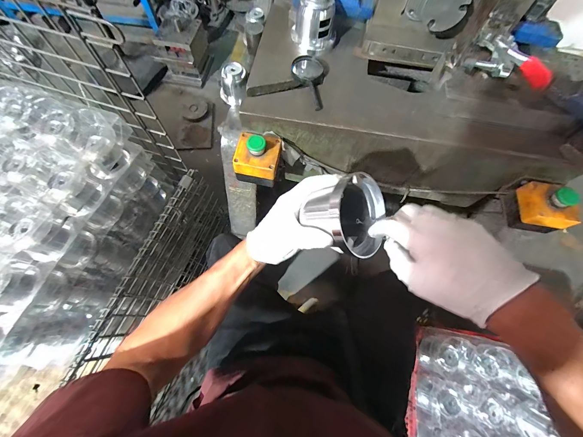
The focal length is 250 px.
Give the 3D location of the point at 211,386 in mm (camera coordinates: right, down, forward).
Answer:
(-126, 262, 387)

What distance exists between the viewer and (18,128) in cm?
56.3

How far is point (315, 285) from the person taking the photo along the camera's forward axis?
1125mm

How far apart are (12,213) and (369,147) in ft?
2.286

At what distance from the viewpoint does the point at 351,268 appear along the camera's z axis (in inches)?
45.22

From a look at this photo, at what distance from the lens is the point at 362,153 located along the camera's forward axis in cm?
49.5

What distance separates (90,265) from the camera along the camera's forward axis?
0.614 meters

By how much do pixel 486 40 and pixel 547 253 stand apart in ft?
4.551

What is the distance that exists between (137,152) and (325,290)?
0.898 m

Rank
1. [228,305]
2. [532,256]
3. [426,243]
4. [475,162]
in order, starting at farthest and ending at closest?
[532,256]
[475,162]
[228,305]
[426,243]

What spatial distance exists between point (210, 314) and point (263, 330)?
0.180 meters

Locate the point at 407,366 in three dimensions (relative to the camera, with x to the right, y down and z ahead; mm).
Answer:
(230, 294, 492)

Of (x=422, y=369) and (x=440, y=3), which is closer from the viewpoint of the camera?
(x=440, y=3)

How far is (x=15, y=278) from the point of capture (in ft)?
1.437

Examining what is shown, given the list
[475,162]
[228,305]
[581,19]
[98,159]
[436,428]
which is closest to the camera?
[228,305]

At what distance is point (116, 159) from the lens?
56.5 centimetres

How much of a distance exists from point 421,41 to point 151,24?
5.665ft

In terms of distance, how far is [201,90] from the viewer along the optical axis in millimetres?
1434

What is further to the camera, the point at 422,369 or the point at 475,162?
the point at 422,369

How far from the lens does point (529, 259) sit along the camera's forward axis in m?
1.297

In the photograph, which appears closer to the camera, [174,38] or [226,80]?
[226,80]

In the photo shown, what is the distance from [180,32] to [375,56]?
130.0 centimetres

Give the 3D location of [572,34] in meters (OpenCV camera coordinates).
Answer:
(1.920, -1.254, 1.693)
